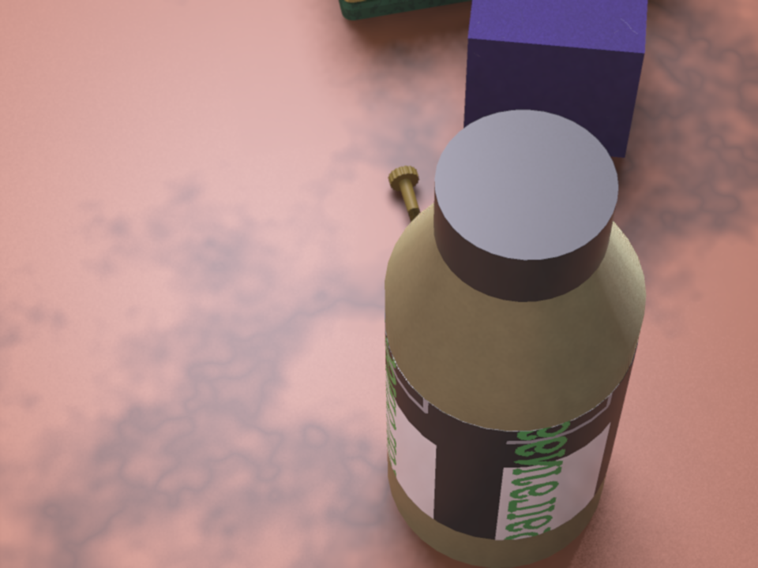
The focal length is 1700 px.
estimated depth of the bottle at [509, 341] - 287 millimetres
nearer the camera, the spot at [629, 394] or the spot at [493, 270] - the spot at [493, 270]
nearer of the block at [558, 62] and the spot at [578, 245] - the spot at [578, 245]
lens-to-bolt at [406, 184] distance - 402 millimetres
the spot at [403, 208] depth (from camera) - 404 millimetres
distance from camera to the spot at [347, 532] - 361 millimetres
